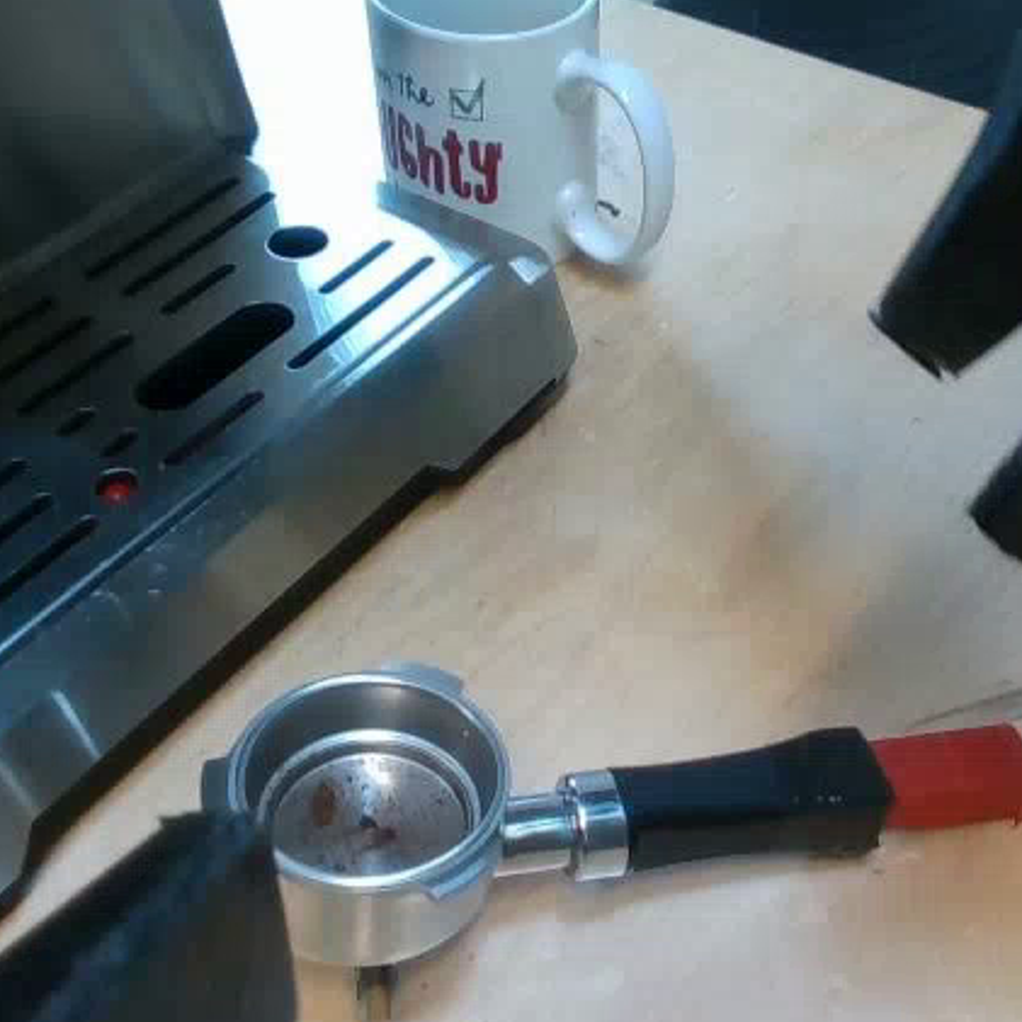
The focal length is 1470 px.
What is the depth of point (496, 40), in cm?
48.8
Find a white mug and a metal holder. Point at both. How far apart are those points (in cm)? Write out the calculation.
White mug: at (503, 98), depth ≈ 50.3 cm
Metal holder: at (377, 802), depth ≈ 33.7 cm
Gap across the image ≈ 21.4 cm
Depth gap = 50.3 − 33.7 = 16.6 cm
Straight-line distance = √(gap across the image² + depth gap²) = √(21.4² + 16.6²) = 27.1 cm
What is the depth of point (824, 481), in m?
0.488
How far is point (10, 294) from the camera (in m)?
0.438
